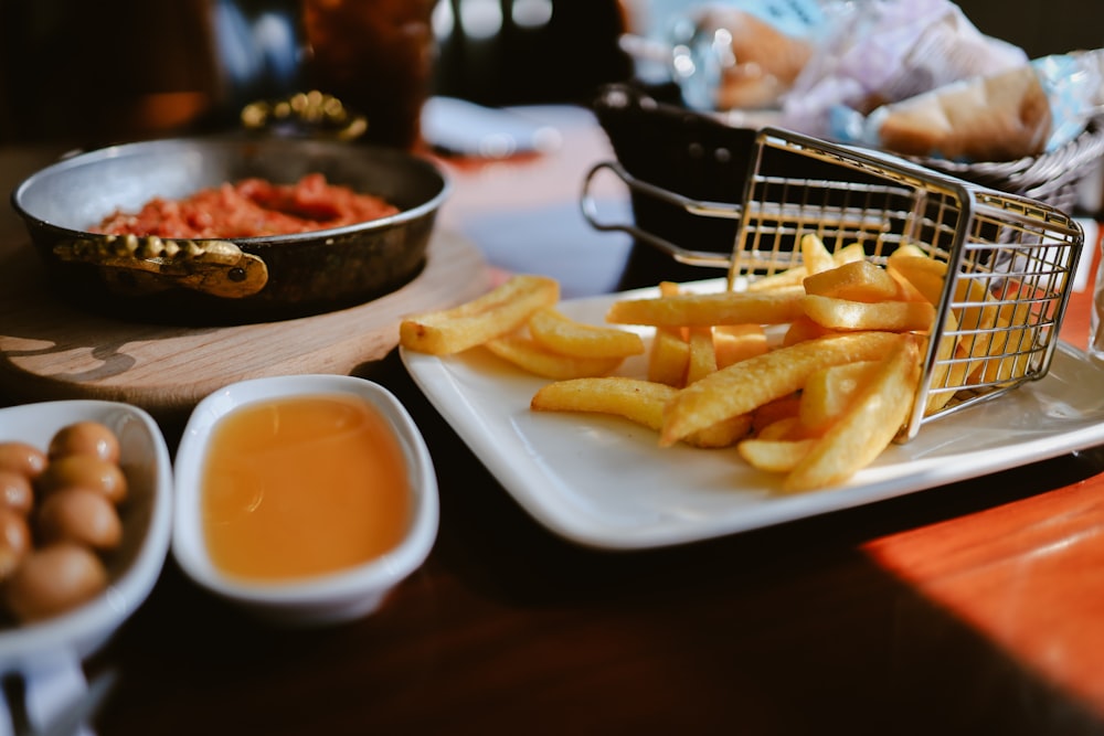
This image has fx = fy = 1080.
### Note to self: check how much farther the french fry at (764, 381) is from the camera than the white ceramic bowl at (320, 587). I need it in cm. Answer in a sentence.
Relative to the camera, the french fry at (764, 381) is deeper than the white ceramic bowl at (320, 587) by 7 cm.

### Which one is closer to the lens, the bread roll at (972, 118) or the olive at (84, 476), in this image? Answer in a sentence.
Between the bread roll at (972, 118) and the olive at (84, 476), the one that comes first in depth is the olive.

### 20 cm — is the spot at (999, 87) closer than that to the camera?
nope

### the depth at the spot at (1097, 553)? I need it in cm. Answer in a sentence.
The camera sees the spot at (1097, 553) at a depth of 33 cm.

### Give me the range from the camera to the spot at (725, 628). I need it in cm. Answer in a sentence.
Relative to the camera, the spot at (725, 628) sits at a depth of 30 cm.

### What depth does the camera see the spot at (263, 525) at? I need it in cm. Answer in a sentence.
From the viewpoint of this photo, the spot at (263, 525) is 30 cm away.

